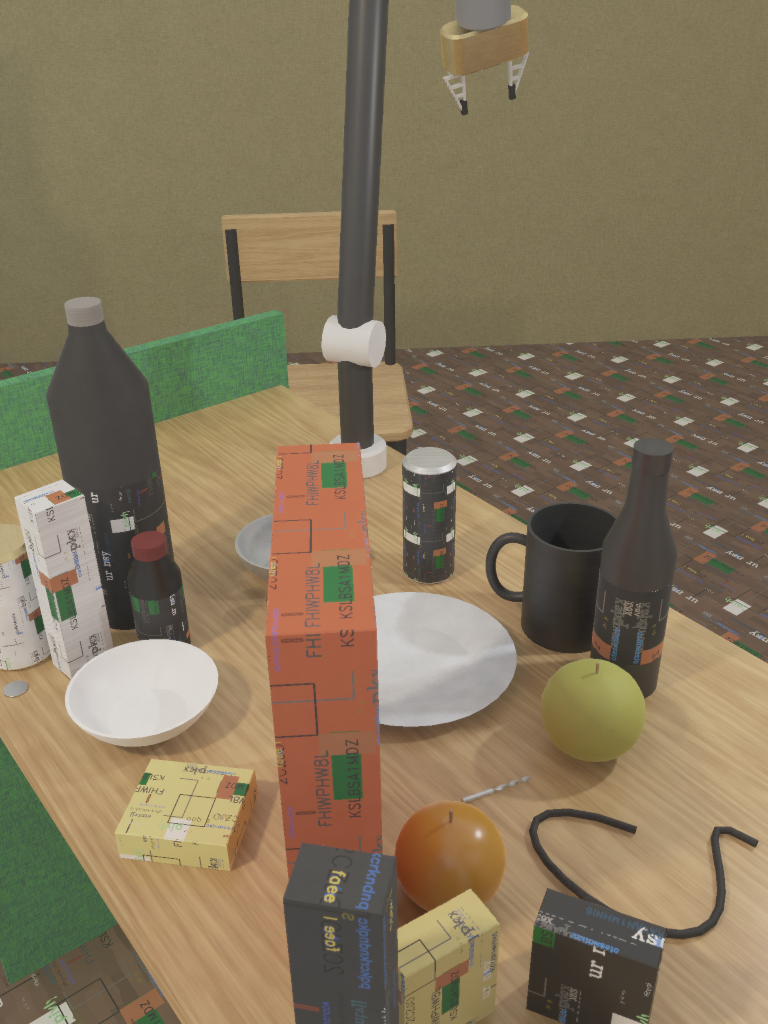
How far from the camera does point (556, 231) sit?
3.748 meters

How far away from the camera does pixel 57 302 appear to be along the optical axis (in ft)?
12.401

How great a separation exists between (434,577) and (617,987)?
1.610 ft

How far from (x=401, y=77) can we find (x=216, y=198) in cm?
77.1

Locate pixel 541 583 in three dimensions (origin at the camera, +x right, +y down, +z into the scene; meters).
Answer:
(0.141, 0.064, 0.906)

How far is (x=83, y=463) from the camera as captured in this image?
0.880 m

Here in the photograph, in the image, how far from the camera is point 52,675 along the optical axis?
0.914 meters

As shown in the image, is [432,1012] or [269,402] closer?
[432,1012]

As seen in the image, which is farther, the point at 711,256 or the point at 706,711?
the point at 711,256

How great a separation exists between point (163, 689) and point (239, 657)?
3.06 inches

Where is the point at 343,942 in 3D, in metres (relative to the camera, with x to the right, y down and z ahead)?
(-0.019, 0.204, 0.479)

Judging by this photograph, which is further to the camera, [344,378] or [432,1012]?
[344,378]

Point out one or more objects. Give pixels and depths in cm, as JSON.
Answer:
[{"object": "mug", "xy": [557, 573], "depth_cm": 89.0}]

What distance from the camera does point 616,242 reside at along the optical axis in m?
3.782

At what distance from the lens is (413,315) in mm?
3883

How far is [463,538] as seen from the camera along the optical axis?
110.3 cm

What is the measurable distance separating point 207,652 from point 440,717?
237 mm

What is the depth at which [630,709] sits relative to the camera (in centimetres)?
77.4
